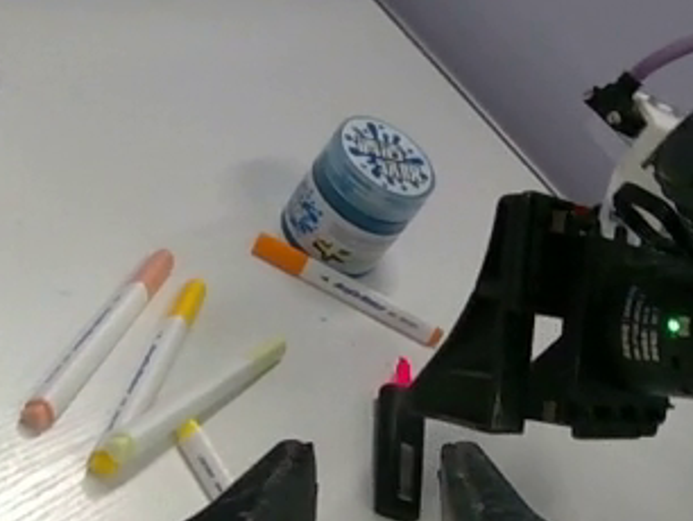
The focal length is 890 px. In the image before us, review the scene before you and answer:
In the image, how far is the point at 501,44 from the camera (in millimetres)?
801

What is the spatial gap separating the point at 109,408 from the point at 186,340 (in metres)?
0.059

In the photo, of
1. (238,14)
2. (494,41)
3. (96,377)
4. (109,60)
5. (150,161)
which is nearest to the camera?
(96,377)

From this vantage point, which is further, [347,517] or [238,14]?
[238,14]

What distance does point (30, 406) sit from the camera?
0.367 m

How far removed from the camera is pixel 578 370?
0.351 m

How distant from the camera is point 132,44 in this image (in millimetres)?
578

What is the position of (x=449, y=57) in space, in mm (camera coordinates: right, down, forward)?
(96, -185, 836)

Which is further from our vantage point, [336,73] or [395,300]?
[336,73]

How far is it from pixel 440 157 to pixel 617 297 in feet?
1.143

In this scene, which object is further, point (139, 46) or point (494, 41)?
point (494, 41)

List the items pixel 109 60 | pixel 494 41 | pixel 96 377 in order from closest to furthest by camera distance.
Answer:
1. pixel 96 377
2. pixel 109 60
3. pixel 494 41

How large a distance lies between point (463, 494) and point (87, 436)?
30.0 cm

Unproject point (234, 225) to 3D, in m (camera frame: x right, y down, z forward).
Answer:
(-0.063, -0.019, 0.512)

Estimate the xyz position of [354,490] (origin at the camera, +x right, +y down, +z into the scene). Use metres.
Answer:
(0.004, 0.113, 0.428)

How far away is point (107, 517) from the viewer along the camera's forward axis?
0.358 m

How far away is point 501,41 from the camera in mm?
801

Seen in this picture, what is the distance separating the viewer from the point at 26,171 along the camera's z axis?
1.515 feet

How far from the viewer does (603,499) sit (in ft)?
1.685

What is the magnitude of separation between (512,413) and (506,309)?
4.4 cm

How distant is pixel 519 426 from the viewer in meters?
0.367

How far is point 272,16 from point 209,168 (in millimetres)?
200

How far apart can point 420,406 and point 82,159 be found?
22.4cm
